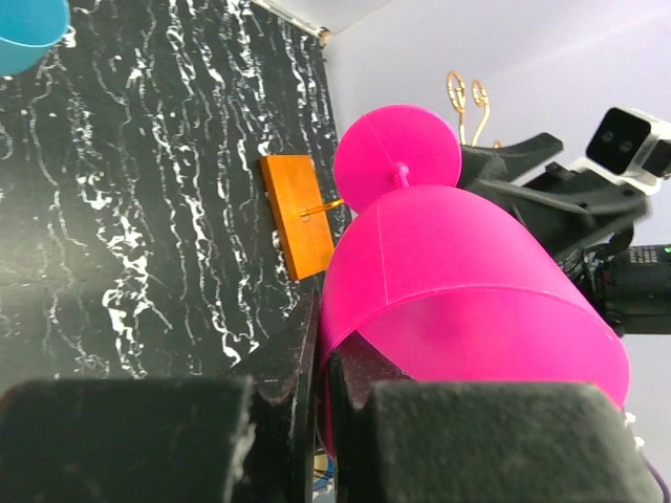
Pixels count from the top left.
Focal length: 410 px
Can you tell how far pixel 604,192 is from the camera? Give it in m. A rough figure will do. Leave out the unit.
0.27

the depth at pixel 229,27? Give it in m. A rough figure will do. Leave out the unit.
0.68

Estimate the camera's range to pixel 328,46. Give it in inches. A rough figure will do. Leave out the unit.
38

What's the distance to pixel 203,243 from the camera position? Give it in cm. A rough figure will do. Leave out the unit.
57

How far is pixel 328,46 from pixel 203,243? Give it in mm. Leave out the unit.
636

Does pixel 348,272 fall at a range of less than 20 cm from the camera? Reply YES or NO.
YES.

